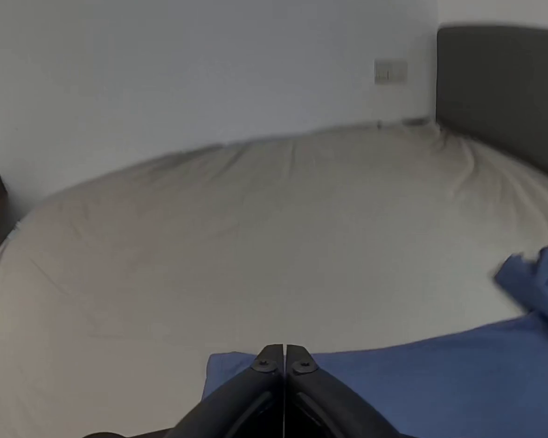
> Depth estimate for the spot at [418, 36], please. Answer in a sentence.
The estimated depth of the spot at [418, 36] from the camera is 902 mm.
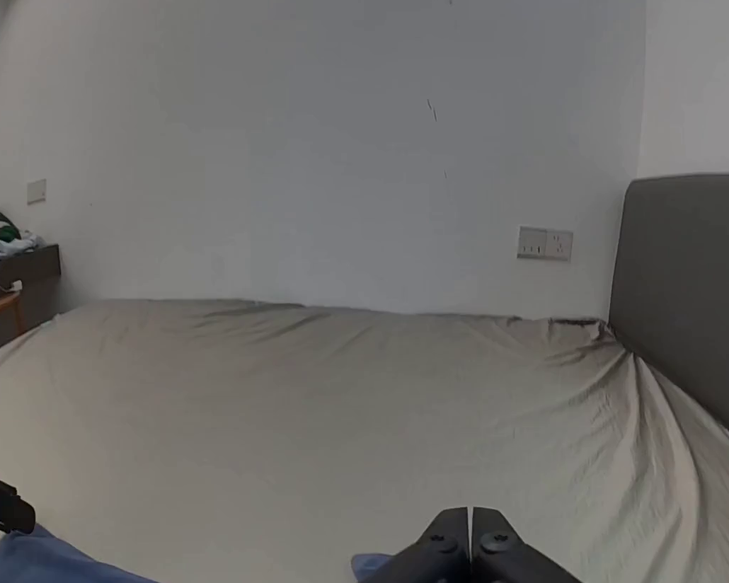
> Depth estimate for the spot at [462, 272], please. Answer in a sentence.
The estimated depth of the spot at [462, 272] from the camera is 1238 mm.
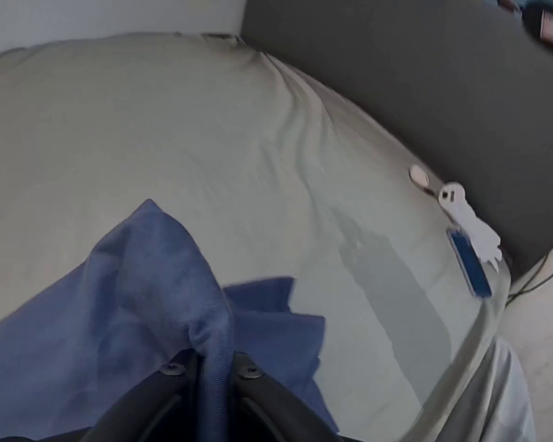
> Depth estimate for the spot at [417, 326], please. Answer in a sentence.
The estimated depth of the spot at [417, 326] from the camera is 300 mm.
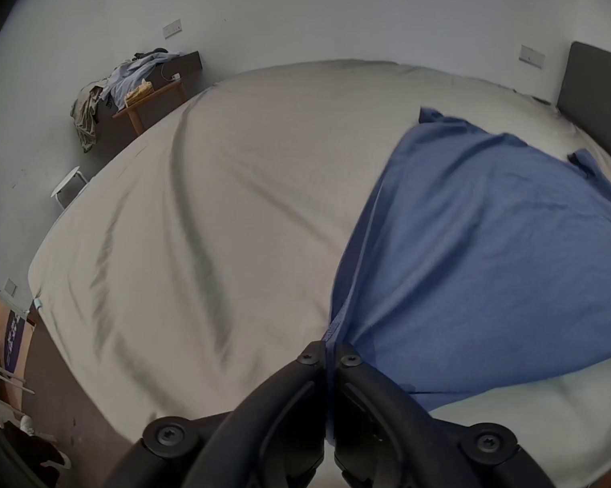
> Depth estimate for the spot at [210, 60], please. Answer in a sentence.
The estimated depth of the spot at [210, 60] from the camera is 1104 mm.
